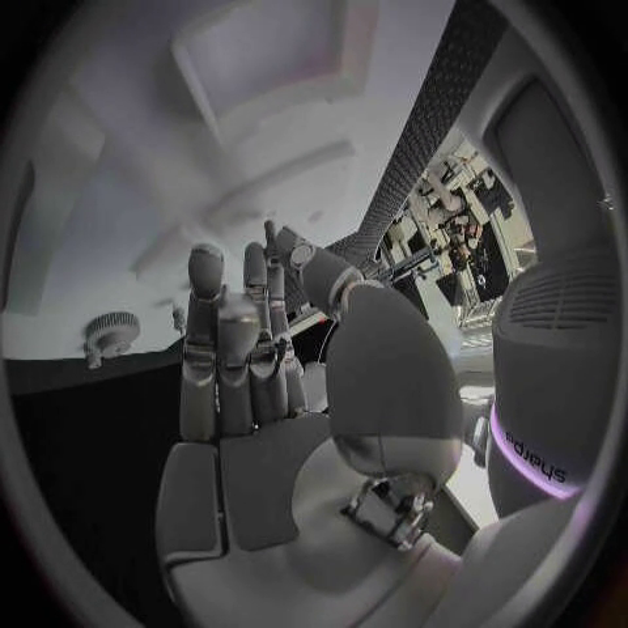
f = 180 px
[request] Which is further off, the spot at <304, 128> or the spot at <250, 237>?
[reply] Looks like the spot at <250, 237>.
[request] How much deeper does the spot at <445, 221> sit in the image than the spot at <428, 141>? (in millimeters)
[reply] 1700 millimeters, approximately.
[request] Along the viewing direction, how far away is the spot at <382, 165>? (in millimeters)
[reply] It's roughly 137 millimeters from the lens.
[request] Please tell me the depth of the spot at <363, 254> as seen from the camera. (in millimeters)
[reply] I'd estimate 423 millimeters.
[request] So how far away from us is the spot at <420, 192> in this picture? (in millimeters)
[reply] I'd say 1886 millimeters.
